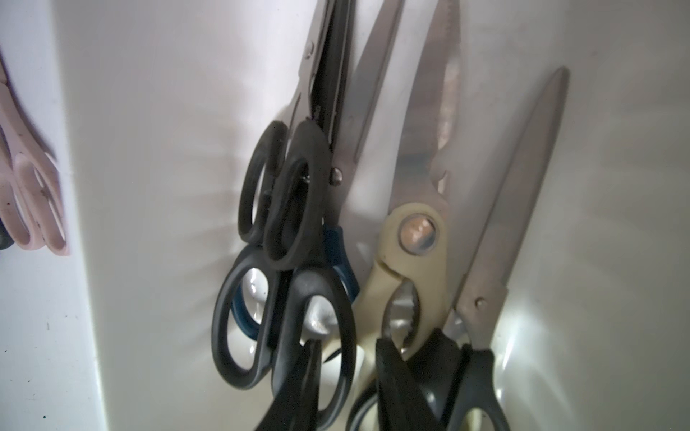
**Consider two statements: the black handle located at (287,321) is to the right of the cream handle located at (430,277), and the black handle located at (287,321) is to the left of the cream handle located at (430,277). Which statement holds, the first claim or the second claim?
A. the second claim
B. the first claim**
A.

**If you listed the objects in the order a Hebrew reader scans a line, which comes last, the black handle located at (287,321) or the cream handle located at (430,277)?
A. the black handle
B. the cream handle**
A.

